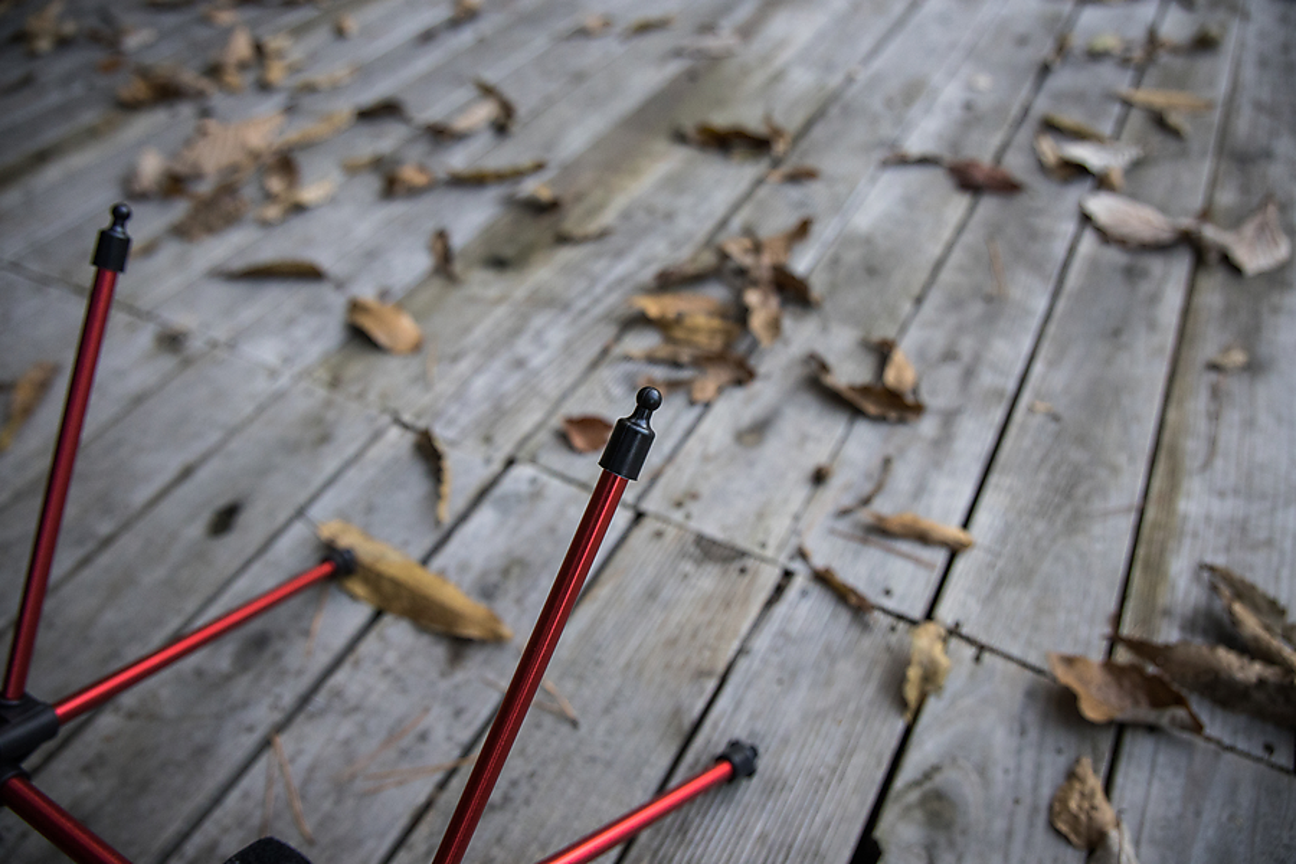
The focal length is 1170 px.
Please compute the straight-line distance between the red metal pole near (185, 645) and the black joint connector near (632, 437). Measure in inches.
12.6 inches
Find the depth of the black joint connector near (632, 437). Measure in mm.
433 millimetres
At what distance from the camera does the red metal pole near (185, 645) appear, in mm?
616 millimetres
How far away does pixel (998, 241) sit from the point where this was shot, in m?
0.964 metres
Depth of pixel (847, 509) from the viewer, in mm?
748 millimetres
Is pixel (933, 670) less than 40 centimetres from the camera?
no
